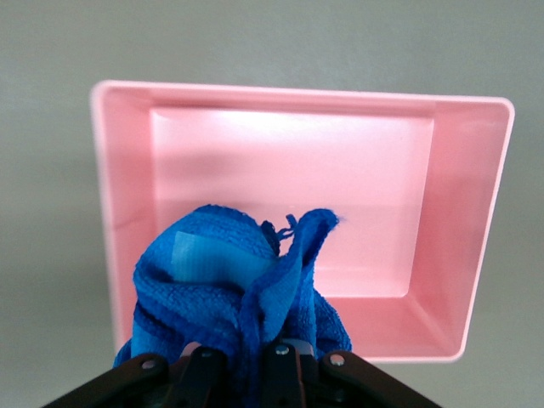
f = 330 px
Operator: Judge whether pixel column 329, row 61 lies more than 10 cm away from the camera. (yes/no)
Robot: Yes
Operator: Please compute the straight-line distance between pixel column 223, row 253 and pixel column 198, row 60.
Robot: 25.3 cm
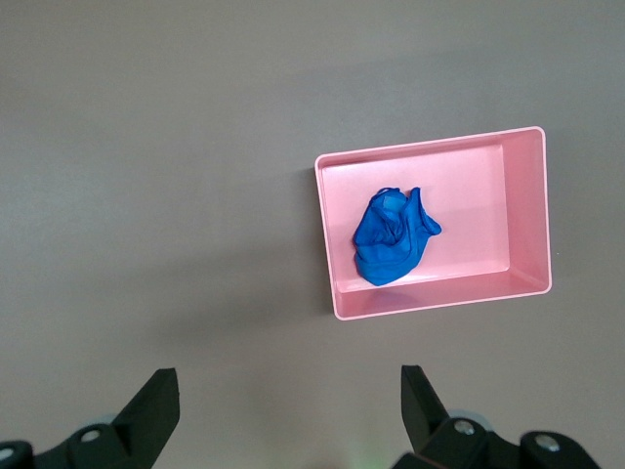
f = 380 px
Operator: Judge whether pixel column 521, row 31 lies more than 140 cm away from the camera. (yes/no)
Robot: No
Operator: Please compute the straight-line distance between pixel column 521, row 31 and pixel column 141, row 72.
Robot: 60.6 cm
